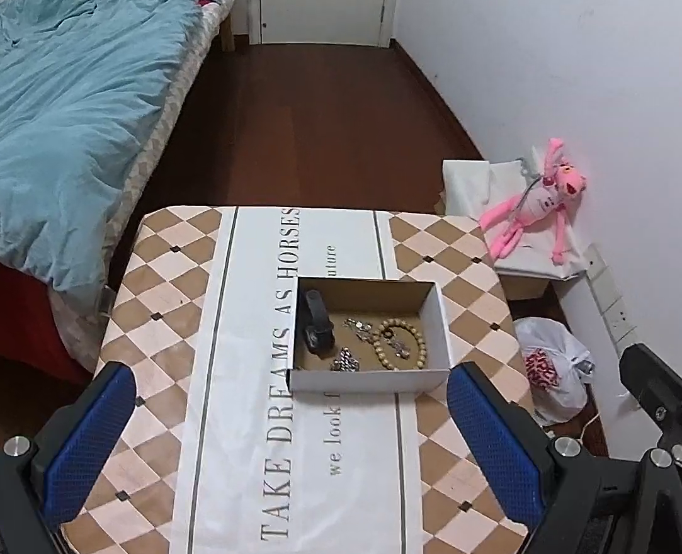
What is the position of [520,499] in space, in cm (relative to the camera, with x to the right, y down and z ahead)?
(4.3, 5.1, 7.2)

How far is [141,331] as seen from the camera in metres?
0.458

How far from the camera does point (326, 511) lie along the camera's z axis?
364 millimetres

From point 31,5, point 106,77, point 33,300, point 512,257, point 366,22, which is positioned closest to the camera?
point 33,300

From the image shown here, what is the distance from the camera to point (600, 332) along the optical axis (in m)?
0.859

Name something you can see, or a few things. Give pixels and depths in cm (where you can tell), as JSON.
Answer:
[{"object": "checked cloth", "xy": [160, 329], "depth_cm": 46.5}, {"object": "shallow cardboard box", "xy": [368, 381], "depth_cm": 41.9}, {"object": "wooden bead bracelet", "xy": [401, 343]}]

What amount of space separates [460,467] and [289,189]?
1098 millimetres

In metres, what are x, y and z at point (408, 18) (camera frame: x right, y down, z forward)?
(0.468, -1.557, 1.961)

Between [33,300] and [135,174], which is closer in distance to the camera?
[33,300]

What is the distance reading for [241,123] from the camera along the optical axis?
154.9 centimetres

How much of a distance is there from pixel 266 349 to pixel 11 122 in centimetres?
76.5

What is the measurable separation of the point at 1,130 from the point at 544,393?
1390mm

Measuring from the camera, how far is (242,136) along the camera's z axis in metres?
1.481

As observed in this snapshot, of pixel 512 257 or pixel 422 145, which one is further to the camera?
pixel 422 145

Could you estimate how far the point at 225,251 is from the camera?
1.828 ft

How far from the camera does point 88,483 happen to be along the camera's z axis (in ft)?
0.230

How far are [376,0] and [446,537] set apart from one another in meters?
2.639

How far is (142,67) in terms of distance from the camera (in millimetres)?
696
